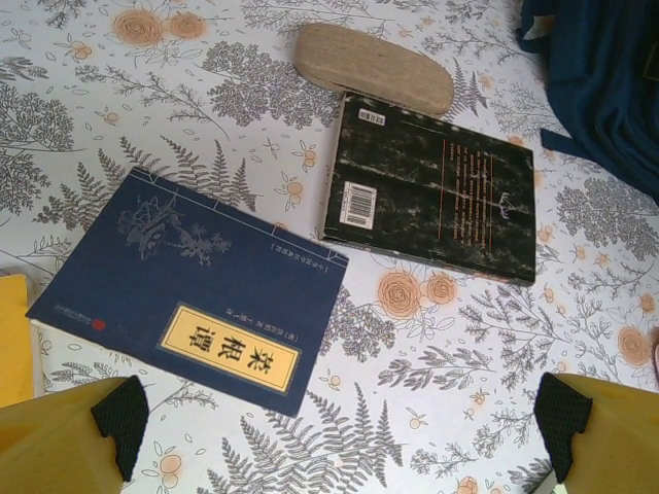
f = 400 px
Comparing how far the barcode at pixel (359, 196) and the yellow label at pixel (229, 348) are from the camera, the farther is the barcode.
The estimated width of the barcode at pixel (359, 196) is 2.8 centimetres.
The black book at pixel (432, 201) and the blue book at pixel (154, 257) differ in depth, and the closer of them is the blue book.
